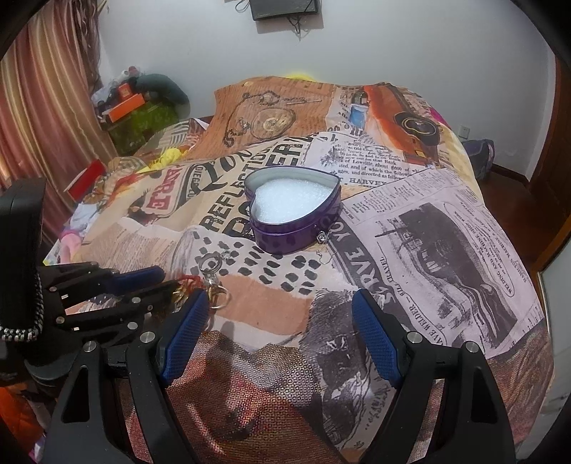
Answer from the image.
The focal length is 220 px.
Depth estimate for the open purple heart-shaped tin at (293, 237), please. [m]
0.188 m
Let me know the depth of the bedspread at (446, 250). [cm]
16.5 cm
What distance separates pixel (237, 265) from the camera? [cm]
18.6 cm
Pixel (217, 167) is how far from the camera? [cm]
35.4 cm
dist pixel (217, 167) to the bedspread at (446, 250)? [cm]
34.9 cm
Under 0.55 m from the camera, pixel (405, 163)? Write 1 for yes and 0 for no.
1
